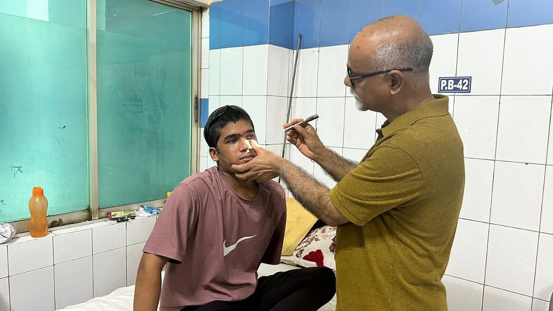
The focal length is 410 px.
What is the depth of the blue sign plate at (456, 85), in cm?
213.7
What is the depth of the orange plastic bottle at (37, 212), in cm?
211.7
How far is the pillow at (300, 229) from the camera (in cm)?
246.5
